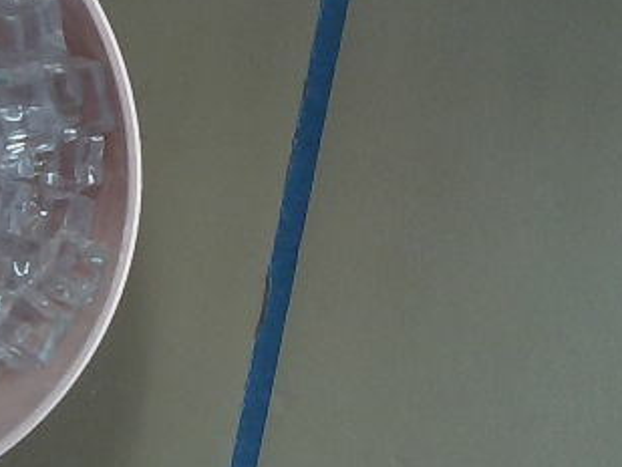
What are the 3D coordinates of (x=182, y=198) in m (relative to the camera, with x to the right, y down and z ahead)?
(-0.049, -0.013, 0.352)

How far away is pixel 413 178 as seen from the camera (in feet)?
1.160

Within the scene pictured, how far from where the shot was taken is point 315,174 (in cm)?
35.2

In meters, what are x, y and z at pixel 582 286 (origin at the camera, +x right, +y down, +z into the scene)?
(0.103, 0.020, 0.359)

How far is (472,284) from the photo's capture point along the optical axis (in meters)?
0.358

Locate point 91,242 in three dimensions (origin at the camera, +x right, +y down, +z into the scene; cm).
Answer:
(-7.2, 0.3, 30.5)

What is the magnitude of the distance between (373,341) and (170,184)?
98 millimetres

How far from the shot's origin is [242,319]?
1.174ft

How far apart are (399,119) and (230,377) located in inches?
4.64

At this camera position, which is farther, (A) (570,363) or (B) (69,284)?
(A) (570,363)

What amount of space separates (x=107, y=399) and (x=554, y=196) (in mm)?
188

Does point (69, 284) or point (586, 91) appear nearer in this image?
point (69, 284)

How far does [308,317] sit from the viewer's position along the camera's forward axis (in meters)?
0.358

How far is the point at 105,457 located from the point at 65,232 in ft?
0.339

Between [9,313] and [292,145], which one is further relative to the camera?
[292,145]

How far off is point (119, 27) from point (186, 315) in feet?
0.368

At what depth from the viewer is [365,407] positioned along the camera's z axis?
363 millimetres

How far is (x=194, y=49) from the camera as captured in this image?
0.346 metres

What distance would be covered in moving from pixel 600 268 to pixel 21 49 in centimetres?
22.5

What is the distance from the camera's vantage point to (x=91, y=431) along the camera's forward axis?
36.1 cm

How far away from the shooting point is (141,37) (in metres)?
0.345
